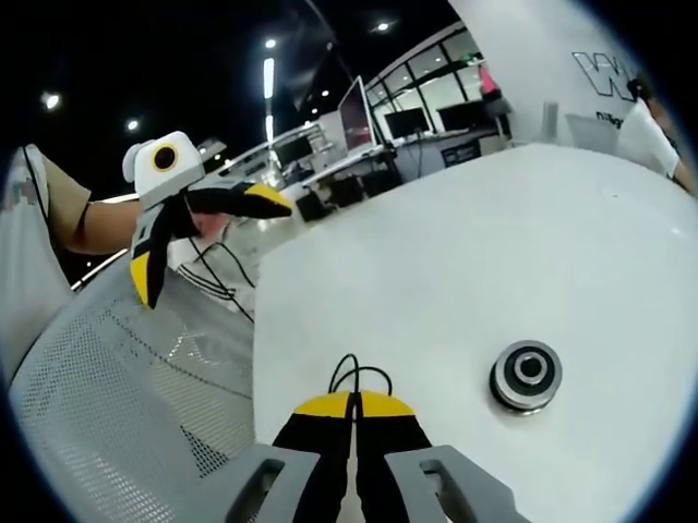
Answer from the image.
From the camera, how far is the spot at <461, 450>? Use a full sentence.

The spot at <461, 450> has a depth from the camera of 8.5 cm.

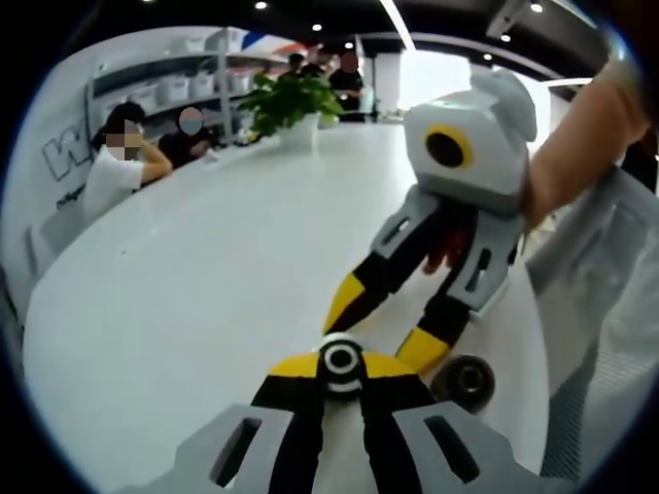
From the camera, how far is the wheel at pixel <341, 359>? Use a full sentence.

The wheel at pixel <341, 359> has a depth from the camera of 12.5 cm.

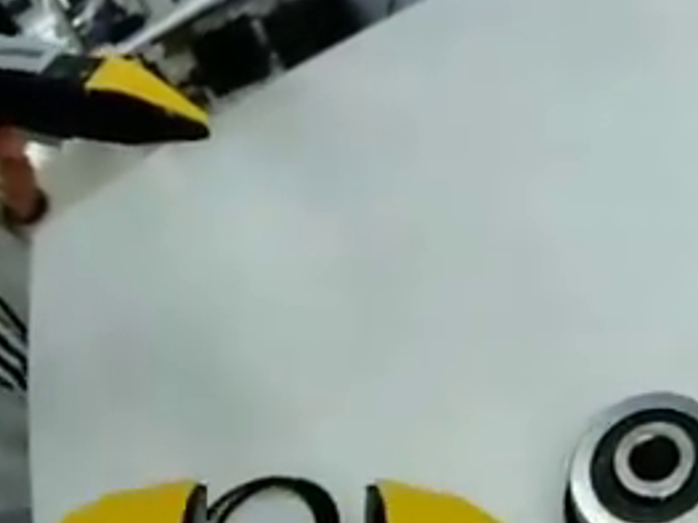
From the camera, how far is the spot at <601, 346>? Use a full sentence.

The spot at <601, 346> has a depth from the camera of 16.8 cm.

